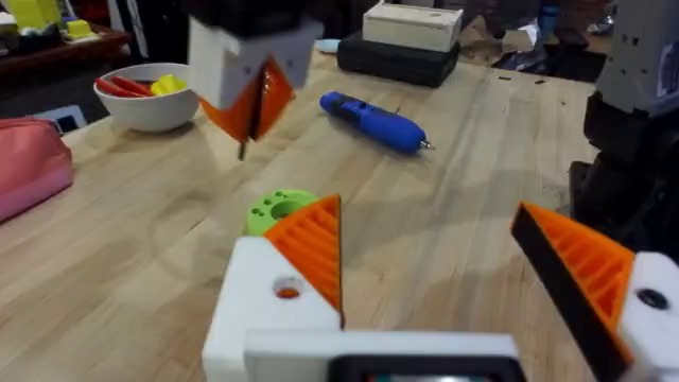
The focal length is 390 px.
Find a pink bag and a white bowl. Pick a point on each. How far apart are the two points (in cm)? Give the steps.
Pink bag: pixel (36, 163), depth: about 44.4 cm
White bowl: pixel (152, 115), depth: about 54.8 cm
Offset in the image plane: about 11.4 cm
Depth offset = 54.8 - 44.4 = 10.4 cm
Total distance = sqrt(offset in the image plane^2 + depth offset^2) = sqrt(11.4^2 + 10.4^2) = 15.4 cm
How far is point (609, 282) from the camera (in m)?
0.155
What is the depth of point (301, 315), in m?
0.123
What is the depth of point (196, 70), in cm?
24.8
